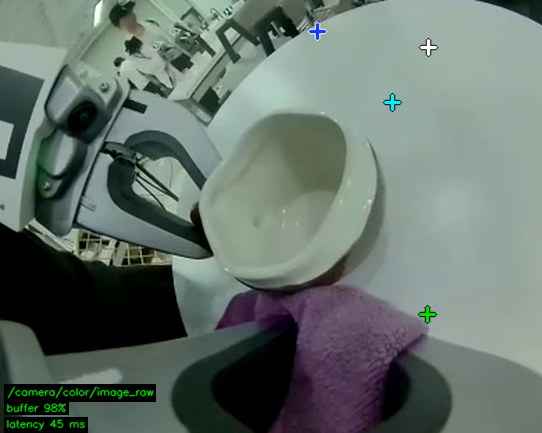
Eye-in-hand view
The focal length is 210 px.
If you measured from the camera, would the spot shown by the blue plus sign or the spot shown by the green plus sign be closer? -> the spot shown by the green plus sign
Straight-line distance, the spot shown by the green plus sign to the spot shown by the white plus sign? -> roughly 0.235 m
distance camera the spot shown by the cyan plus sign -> roughly 0.145 m
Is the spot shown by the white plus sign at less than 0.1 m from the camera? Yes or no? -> no
